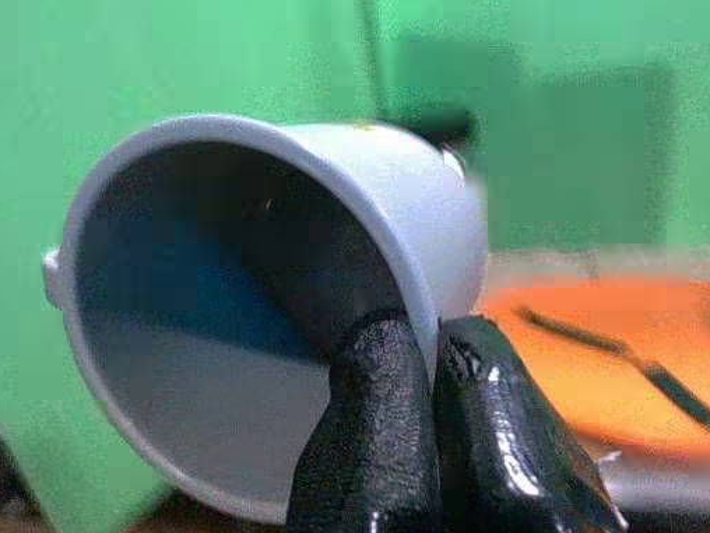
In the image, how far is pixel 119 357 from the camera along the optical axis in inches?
4.54

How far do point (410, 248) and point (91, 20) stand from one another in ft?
1.008

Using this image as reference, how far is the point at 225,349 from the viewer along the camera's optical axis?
0.148 metres

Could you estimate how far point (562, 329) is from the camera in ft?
1.436

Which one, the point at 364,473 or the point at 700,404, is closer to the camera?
the point at 364,473

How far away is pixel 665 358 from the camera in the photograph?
388mm

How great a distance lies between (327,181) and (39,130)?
26.2 cm

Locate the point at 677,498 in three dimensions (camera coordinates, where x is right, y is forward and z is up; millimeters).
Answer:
(171, 290, -123)

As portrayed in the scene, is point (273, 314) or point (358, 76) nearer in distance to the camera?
point (273, 314)

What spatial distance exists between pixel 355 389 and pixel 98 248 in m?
0.063

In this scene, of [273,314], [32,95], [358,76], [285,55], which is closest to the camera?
[273,314]

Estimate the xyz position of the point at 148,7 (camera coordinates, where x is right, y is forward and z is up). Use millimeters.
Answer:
(-124, 353, 155)

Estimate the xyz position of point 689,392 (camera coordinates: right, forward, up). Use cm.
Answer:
(21.2, 34.9, -8.0)

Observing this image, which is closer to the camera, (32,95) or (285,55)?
(32,95)

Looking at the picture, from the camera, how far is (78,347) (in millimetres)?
108

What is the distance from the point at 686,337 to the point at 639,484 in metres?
0.155

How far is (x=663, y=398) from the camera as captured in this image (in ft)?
1.142

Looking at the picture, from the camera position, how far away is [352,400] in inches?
2.77

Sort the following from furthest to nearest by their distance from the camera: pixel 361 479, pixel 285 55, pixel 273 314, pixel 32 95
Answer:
pixel 285 55, pixel 32 95, pixel 273 314, pixel 361 479

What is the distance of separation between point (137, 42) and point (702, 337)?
1.400ft

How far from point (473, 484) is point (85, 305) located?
3.19 inches

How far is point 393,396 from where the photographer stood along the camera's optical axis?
69mm

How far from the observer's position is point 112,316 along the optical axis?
0.116m
